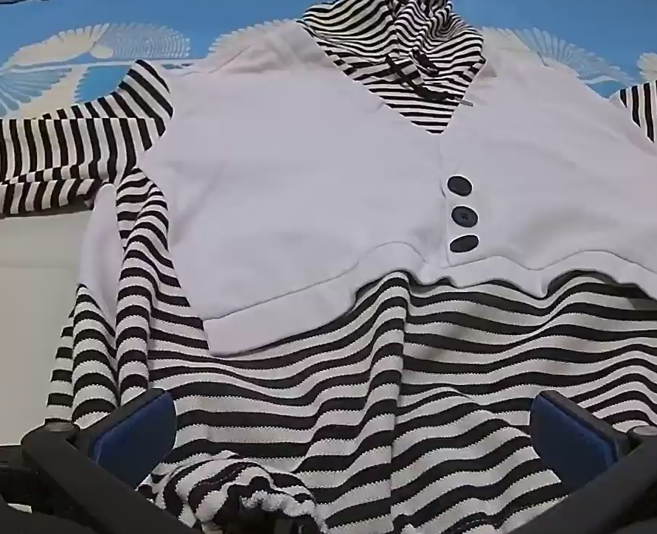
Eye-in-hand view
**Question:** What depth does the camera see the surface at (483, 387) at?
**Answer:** roughly 294 mm

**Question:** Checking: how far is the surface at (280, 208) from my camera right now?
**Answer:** roughly 395 mm

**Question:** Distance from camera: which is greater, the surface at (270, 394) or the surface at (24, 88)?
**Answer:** the surface at (24, 88)

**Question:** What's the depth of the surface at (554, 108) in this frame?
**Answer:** roughly 547 mm

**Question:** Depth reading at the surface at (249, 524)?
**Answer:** roughly 220 mm

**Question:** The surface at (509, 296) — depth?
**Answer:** roughly 334 mm

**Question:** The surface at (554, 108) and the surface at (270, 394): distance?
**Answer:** roughly 450 mm

